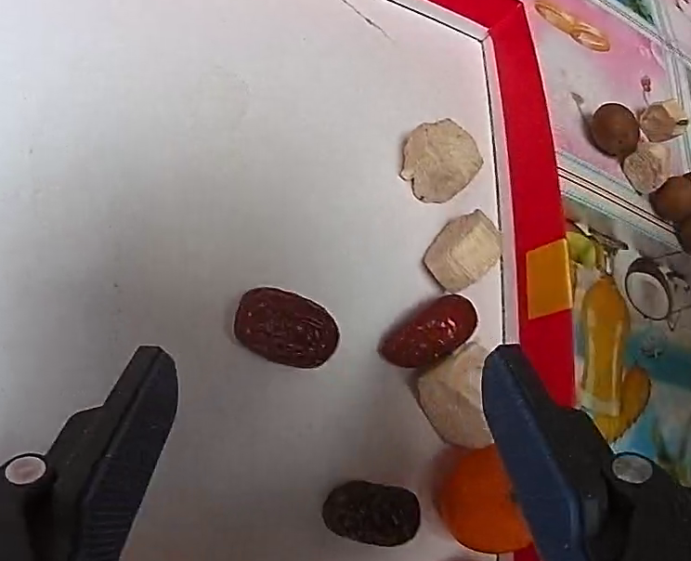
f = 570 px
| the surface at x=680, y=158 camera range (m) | 0.280 |
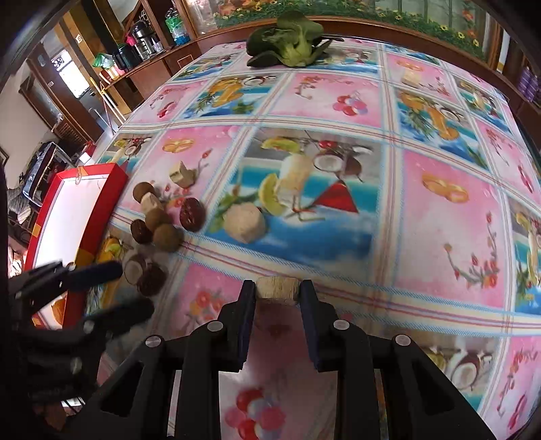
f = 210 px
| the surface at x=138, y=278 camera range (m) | 0.153 |
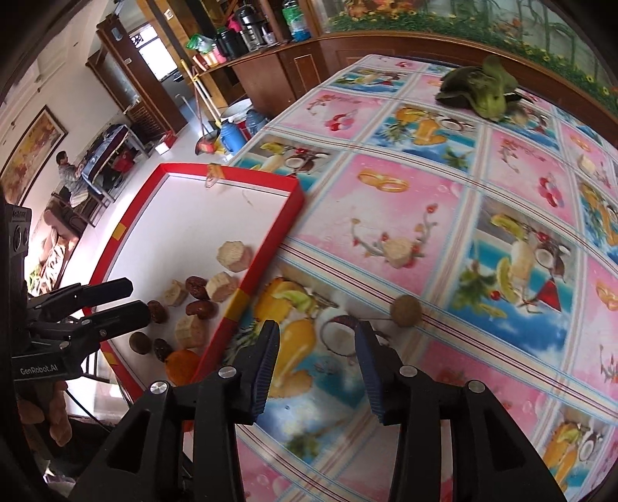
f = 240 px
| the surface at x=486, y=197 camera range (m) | 0.180 |
